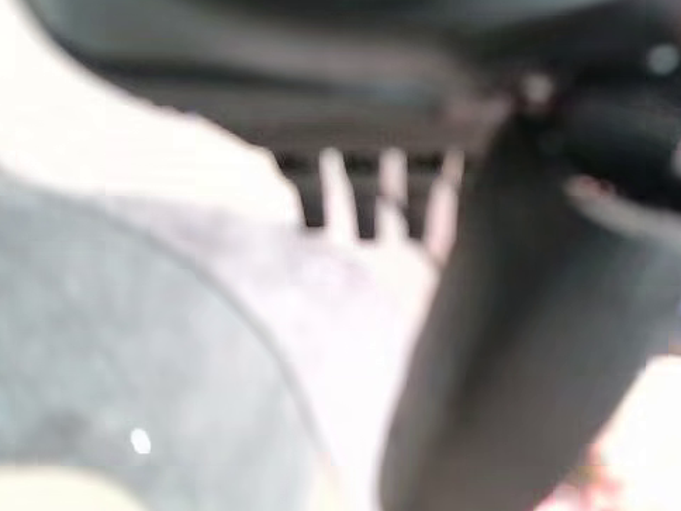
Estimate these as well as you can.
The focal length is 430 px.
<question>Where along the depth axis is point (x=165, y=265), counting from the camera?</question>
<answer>Roughly 18.3 centimeters.</answer>
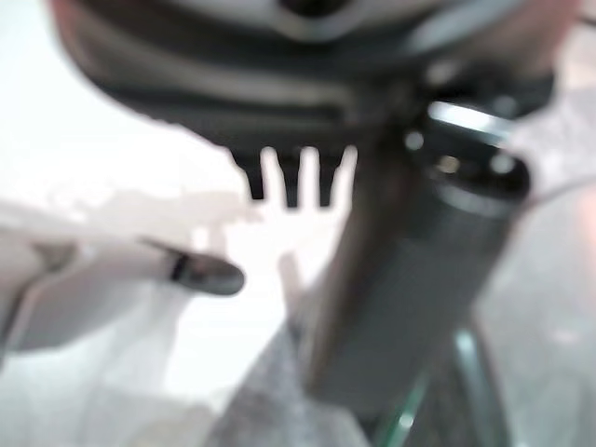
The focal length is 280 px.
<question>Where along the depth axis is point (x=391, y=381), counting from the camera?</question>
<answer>Roughly 7.8 centimeters.</answer>
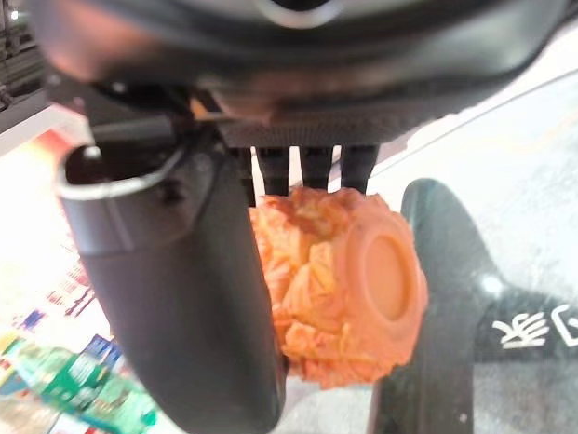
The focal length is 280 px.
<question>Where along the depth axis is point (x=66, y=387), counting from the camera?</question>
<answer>Roughly 31.6 centimeters.</answer>
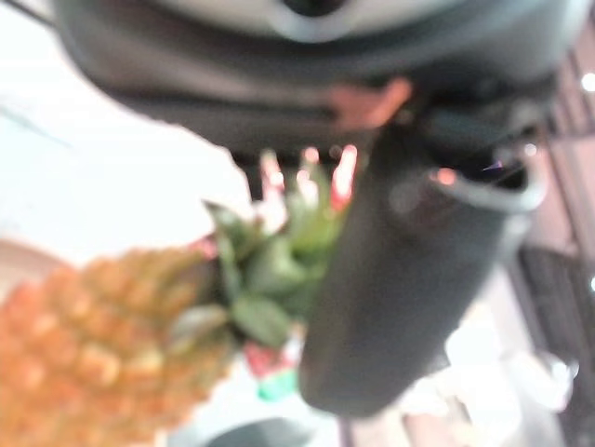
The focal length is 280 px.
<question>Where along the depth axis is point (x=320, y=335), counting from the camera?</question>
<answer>Roughly 7.7 centimeters.</answer>
